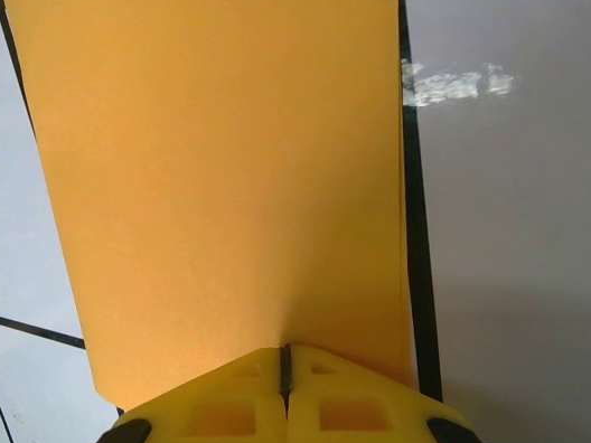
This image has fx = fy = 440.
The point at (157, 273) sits 0.11 metres from the camera.
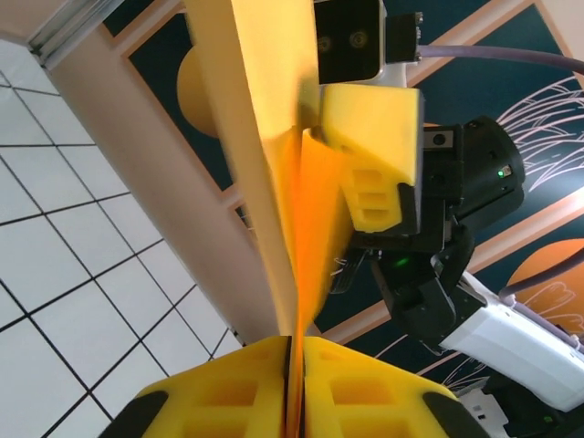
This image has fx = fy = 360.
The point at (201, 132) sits 0.69 metres from the camera.
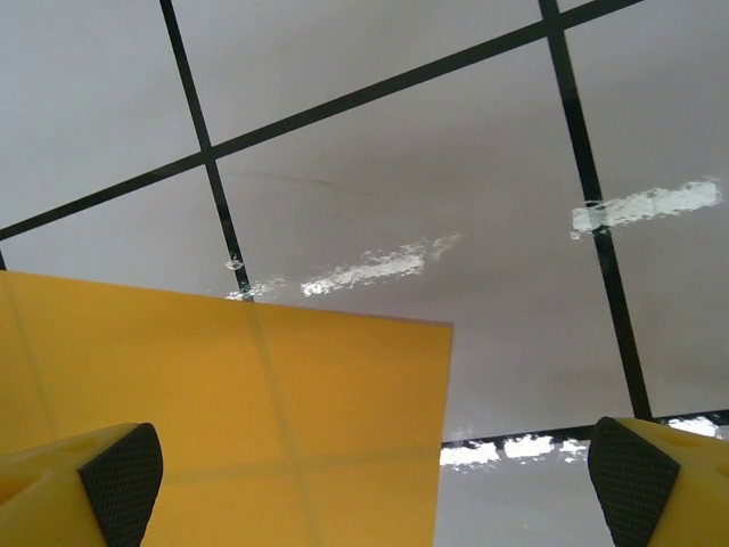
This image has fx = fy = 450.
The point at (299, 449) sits 0.14 metres from the camera.
